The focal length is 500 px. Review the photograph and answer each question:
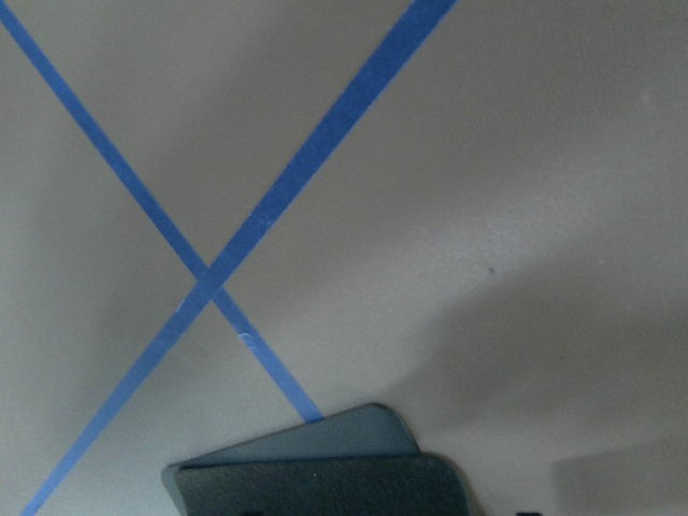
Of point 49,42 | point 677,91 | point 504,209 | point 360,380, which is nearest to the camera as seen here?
point 677,91

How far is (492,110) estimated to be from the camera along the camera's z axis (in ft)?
0.46

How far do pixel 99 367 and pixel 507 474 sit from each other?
8.90 inches

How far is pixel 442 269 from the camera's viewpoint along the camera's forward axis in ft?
0.52

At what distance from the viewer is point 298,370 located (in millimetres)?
204

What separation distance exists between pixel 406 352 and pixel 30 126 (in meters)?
0.22

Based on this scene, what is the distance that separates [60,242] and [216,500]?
6.26 inches

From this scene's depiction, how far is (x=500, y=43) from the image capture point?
5.26 inches

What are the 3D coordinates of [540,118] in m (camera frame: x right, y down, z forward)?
(0.053, -0.037, 0.134)

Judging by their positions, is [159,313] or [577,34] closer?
[577,34]

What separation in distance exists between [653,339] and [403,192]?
3.21 inches

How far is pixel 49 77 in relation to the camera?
0.24 metres

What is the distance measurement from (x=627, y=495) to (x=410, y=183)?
0.12 metres

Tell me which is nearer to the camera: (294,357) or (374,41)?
(374,41)

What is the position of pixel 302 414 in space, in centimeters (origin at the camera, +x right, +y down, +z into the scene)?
(-1.8, 6.7, 21.0)

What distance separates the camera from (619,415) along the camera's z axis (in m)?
0.14

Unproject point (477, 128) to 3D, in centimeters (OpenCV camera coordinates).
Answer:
(3.8, -3.7, 14.2)

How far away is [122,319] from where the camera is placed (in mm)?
258

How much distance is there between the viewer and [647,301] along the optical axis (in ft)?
0.43

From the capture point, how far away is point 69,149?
24.2cm

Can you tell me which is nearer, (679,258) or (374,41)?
(679,258)

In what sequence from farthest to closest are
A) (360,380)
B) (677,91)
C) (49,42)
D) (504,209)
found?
(49,42) → (360,380) → (504,209) → (677,91)

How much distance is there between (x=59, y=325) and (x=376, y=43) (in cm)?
25.1
